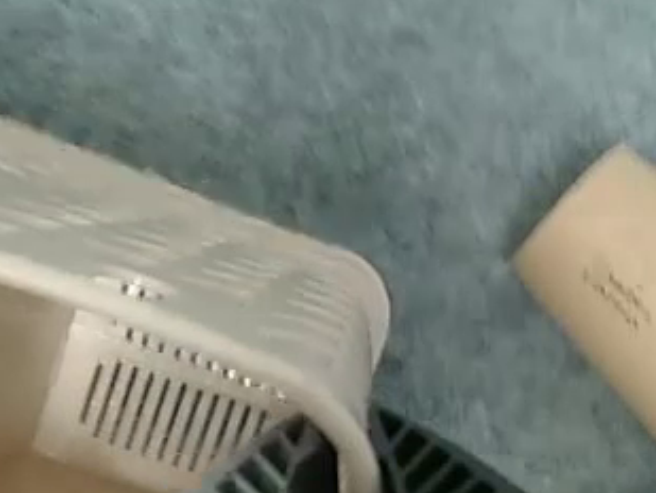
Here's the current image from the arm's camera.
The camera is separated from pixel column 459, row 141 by 32.3cm.
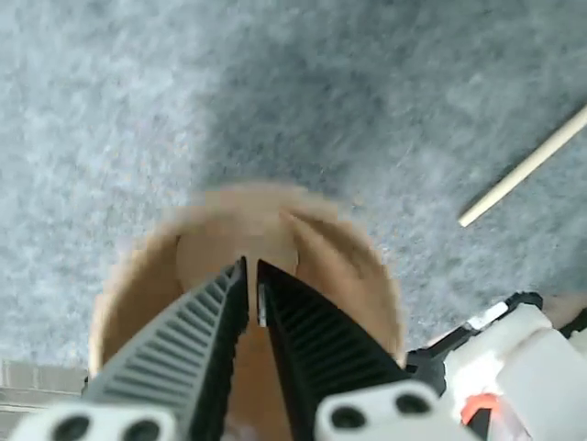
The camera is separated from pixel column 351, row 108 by 15.9cm.
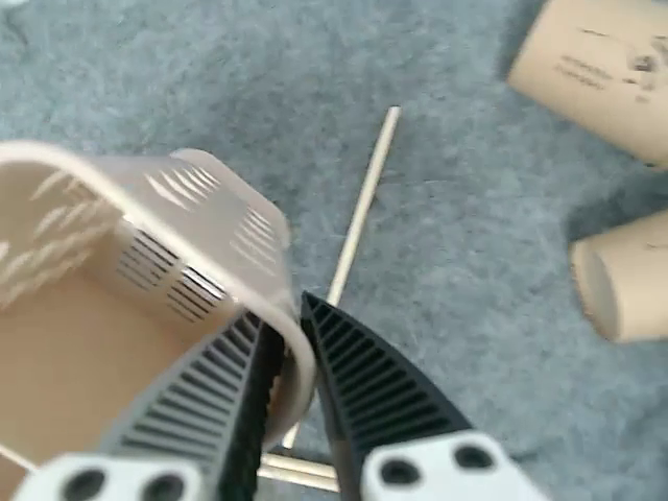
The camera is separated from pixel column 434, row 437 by 8.0cm.
